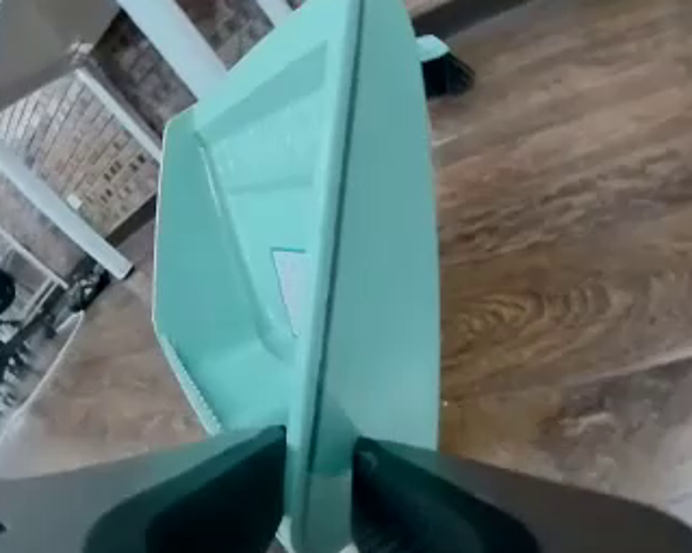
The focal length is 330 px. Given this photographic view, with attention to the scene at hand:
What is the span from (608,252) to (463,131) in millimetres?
262

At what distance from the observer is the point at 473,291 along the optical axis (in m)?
0.237

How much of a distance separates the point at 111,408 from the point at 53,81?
1.131 m

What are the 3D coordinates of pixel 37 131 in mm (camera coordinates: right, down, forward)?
(-1492, -710, 1117)

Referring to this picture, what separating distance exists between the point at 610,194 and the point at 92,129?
168.0cm

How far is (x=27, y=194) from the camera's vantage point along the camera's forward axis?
66.5 centimetres

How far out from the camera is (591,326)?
177mm

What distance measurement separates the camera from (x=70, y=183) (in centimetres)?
134.8

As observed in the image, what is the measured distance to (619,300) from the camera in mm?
175

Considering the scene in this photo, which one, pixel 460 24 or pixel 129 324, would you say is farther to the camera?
pixel 460 24

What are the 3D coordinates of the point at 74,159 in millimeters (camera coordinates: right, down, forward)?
(-1310, -569, 1231)

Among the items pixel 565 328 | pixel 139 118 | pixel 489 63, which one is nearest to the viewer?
pixel 565 328

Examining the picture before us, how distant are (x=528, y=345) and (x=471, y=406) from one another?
0.170ft

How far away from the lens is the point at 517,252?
23.6cm

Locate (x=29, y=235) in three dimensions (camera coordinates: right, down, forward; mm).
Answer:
(-2311, -290, 1769)

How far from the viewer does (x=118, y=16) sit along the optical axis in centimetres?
75.9

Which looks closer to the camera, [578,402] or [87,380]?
[578,402]

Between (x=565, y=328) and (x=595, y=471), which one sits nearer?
(x=595, y=471)

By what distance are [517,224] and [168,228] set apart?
0.948 feet

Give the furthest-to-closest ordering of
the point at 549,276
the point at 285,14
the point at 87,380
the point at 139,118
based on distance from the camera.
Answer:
the point at 139,118 > the point at 285,14 > the point at 87,380 > the point at 549,276

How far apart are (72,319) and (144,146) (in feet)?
2.595

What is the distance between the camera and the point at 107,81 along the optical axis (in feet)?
2.984

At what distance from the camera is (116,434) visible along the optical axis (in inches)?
14.90
